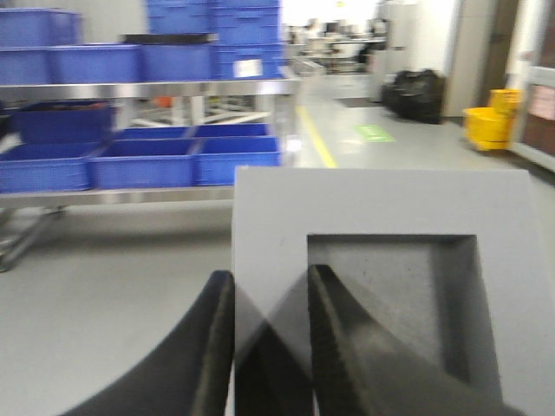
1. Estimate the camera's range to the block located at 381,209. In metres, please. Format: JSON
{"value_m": 0.12}
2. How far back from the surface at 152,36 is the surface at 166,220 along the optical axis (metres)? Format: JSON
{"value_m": 0.70}
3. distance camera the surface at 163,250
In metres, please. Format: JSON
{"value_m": 2.26}
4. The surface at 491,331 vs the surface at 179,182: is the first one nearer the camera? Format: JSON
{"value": true}
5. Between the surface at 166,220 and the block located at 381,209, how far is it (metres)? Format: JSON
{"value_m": 2.57}
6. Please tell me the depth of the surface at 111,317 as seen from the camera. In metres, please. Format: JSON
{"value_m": 1.73}
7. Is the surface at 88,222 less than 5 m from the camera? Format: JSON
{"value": true}
